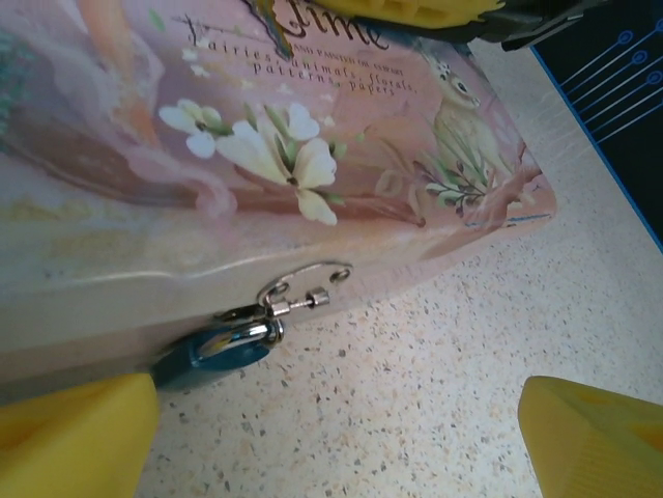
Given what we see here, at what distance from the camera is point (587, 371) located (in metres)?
0.28

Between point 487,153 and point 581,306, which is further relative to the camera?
point 581,306

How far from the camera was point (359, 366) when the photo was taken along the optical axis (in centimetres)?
17.4

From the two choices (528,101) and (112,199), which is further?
(528,101)

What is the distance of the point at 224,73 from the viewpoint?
3.27 inches

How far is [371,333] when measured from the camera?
186 millimetres

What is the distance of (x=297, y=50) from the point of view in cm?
10.1

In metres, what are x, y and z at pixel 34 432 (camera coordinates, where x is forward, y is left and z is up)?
(0.069, 0.051, -0.032)

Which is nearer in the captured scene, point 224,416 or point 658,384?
point 224,416

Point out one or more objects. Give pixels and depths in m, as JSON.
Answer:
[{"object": "pink tin", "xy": [311, 125], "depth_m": 0.091}, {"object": "padlock", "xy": [223, 348], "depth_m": 0.095}]

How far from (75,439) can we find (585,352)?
1.053 ft

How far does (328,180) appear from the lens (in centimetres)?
8.6

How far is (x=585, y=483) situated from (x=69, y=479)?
0.287ft

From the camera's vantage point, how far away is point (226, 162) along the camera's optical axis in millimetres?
73

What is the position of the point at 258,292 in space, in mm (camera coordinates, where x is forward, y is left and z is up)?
(78, 14, -8)

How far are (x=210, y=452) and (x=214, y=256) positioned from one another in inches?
3.61

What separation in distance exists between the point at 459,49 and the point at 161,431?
176 millimetres

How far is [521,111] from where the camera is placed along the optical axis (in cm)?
45.1
